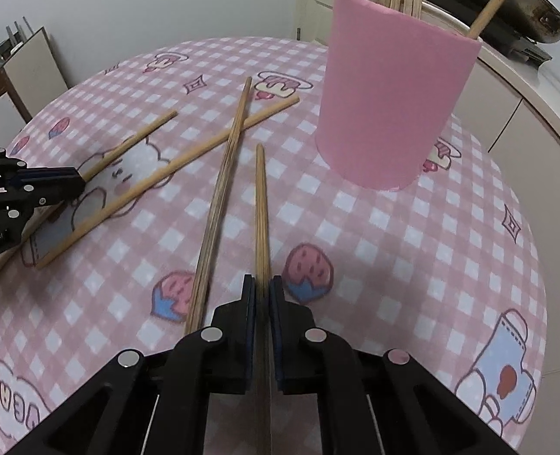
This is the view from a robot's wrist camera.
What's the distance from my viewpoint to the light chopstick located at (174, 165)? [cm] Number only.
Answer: 16
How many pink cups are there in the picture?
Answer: Just one
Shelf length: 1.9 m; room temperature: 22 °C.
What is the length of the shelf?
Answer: 1.9 m
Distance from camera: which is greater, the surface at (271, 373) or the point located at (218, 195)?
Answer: point located at (218, 195)
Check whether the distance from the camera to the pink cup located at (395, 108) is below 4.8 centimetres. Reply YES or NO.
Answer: NO
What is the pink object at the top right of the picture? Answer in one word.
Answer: Cup
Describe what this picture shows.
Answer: A black gripper is over a thin wooden stick on a pink checked surface, with more sticks lying to the left and a pink container holding others at the top right.
